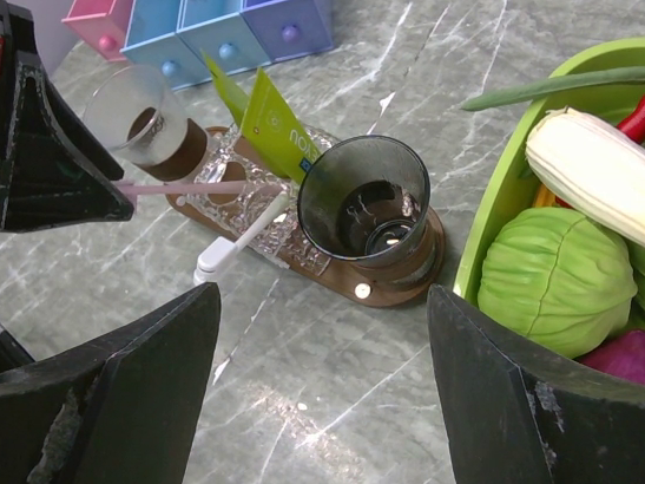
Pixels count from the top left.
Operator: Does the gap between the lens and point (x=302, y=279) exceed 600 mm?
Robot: No.
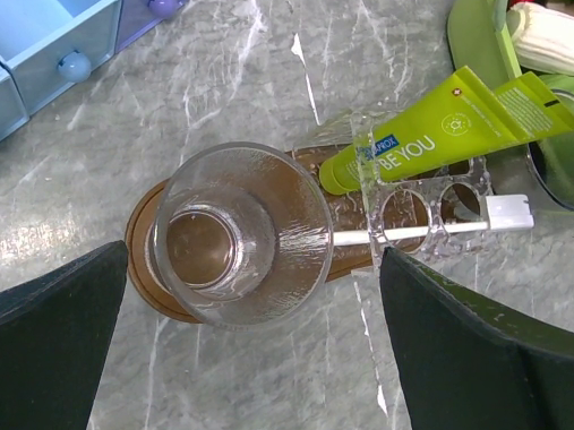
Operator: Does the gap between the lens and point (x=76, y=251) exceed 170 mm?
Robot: Yes.
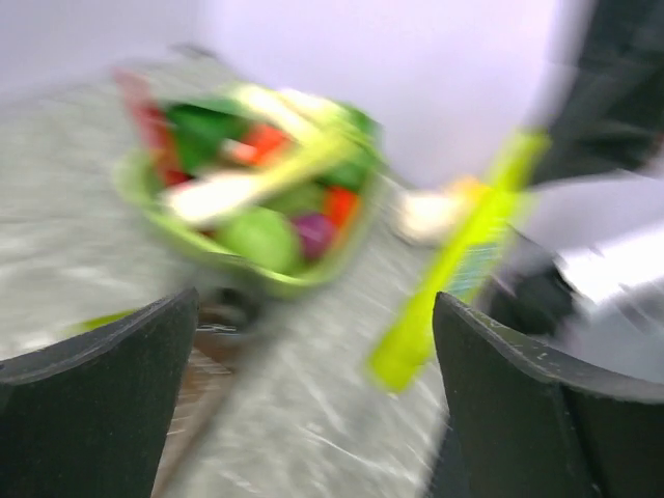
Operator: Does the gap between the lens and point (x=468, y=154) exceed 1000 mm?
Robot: No.
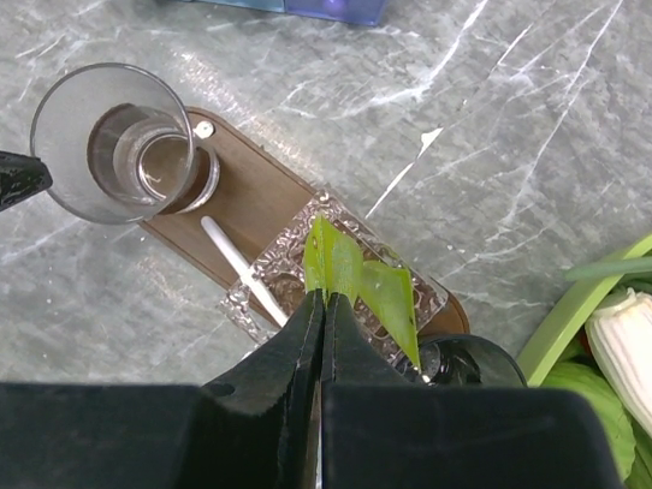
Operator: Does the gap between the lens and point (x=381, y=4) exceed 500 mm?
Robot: No.
